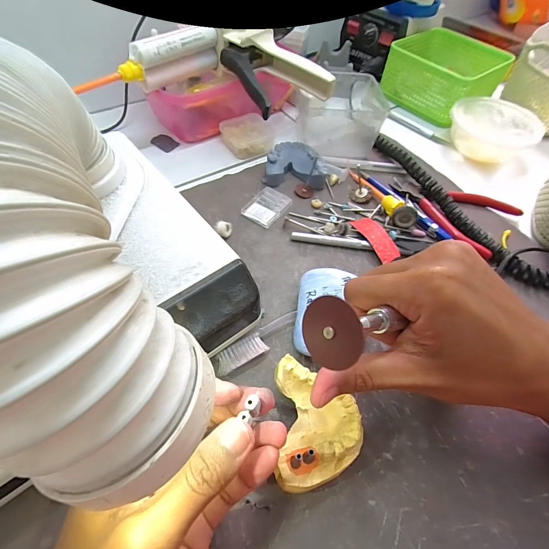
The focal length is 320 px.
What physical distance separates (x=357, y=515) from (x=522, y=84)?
1.780 ft

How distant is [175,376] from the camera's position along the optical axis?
0.332 feet

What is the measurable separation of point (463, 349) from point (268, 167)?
0.856ft

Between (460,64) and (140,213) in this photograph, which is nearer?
(140,213)

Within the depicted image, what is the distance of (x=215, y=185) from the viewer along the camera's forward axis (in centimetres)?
34.5

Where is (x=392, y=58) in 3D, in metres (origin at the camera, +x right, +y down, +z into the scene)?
(0.166, -0.304, 0.444)

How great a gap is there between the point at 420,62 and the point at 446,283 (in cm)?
41.4

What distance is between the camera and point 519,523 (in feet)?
0.63

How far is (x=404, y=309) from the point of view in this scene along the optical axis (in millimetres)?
158

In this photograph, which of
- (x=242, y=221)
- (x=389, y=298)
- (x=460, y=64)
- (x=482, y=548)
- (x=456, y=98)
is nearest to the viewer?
(x=389, y=298)

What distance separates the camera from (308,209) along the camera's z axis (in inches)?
12.99

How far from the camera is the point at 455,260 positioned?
15.8 centimetres

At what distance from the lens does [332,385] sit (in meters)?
0.15

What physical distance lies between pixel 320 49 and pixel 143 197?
439 mm

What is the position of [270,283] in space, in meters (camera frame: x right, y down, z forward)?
(-0.003, 0.008, 0.277)

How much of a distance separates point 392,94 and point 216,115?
26.6 cm

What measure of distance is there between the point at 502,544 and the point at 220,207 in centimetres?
32.8

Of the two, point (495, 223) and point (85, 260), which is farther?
point (495, 223)

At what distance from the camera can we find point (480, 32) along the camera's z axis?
2.261 feet

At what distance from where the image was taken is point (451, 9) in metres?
0.73

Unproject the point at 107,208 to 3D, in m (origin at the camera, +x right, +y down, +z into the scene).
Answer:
(-0.114, -0.045, 0.216)

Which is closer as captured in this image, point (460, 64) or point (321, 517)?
point (321, 517)

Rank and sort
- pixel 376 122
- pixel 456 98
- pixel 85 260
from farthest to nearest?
pixel 456 98 → pixel 376 122 → pixel 85 260
